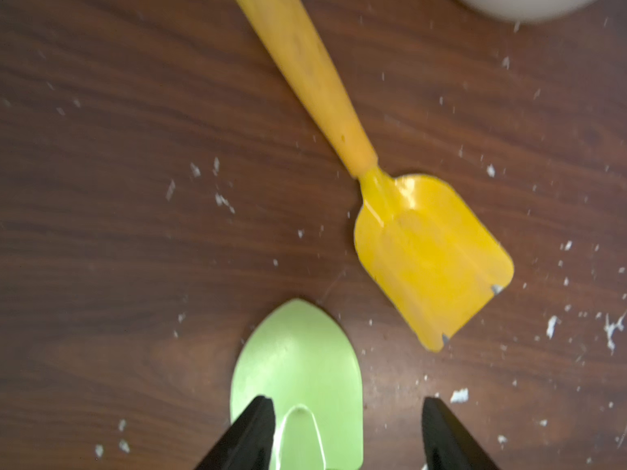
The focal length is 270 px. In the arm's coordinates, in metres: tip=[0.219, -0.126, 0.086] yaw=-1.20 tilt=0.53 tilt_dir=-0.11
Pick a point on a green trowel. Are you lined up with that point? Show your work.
Green trowel: at (295, 376)
Going straight down, the gripper lands at: (315, 338)
Gap right in the picture ~ -0.011 m
Gap up in the picture ~ -0.020 m
Picture right, in the arm's axes = (cos(yaw), sin(yaw)) = (cos(-1.20), sin(-1.20)) = (0.362, -0.932)
Picture up, in the arm's axes = (-sin(yaw), cos(yaw)) = (0.932, 0.362)
Move = gap right * picture right + gap up * picture up = -0.011 * (0.362, -0.932) + (-0.020) * (0.932, 0.362) = (-0.023, 0.003) m
New position = tip + move = (0.219, -0.126) + (-0.023, 0.003) = (0.196, -0.123) m
Distance to move = sqrt((-0.023)**2 + 0.003**2) = 0.023 m
Lined up (within 0.02 m)? 0.023 >= 0.02, so no
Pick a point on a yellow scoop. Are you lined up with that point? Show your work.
Yellow scoop: at (426, 253)
Going straight down, the gripper lands at: (315, 338)
Gap right in the picture ~ 0.068 m
Gap up in the picture ~ 0.045 m
Picture right, in the arm's axes = (cos(yaw), sin(yaw)) = (cos(-1.20), sin(-1.20)) = (0.362, -0.932)
Picture up, in the arm's axes = (-sin(yaw), cos(yaw)) = (0.932, 0.362)
Move = gap right * picture right + gap up * picture up = 0.068 * (0.362, -0.932) + 0.045 * (0.932, 0.362) = (0.067, -0.047) m
New position = tip + move = (0.219, -0.126) + (0.067, -0.047) = (0.286, -0.173) m
Distance to move = sqrt(0.067**2 + (-0.047)**2) = 0.082 m
Lined up (within 0.02 m)? 0.082 >= 0.02, so no
